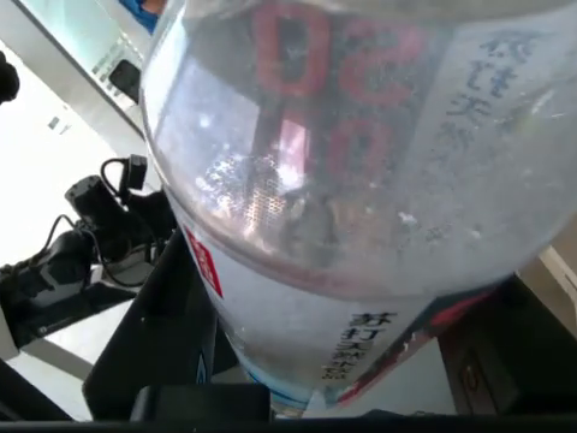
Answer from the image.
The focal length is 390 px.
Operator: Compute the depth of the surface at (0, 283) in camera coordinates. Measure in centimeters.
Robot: Roughly 57 centimeters
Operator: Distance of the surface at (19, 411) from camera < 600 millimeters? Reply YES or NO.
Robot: YES
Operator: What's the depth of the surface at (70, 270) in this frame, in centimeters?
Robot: Roughly 57 centimeters
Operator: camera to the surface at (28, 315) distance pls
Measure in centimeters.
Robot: Roughly 59 centimeters
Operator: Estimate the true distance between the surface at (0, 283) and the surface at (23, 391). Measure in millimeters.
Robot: Roughly 377 millimeters
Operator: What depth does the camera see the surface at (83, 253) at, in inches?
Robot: Roughly 22 inches
